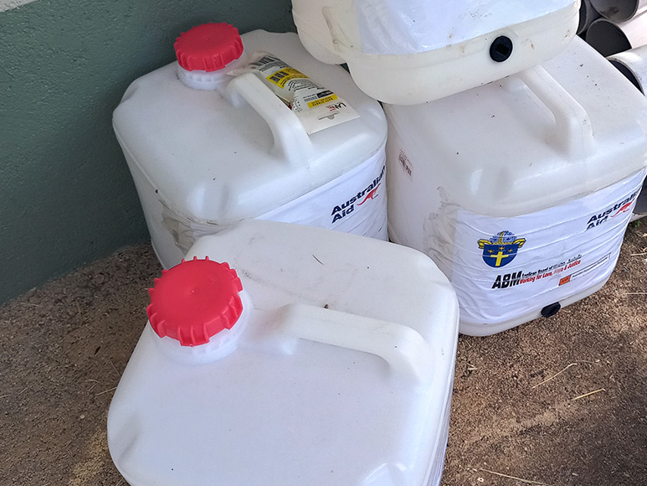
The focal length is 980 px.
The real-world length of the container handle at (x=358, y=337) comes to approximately 12.5 centimeters.
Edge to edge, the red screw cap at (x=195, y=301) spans 7.8 centimeters.
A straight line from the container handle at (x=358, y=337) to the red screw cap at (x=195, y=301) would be 13.4 centimeters long.
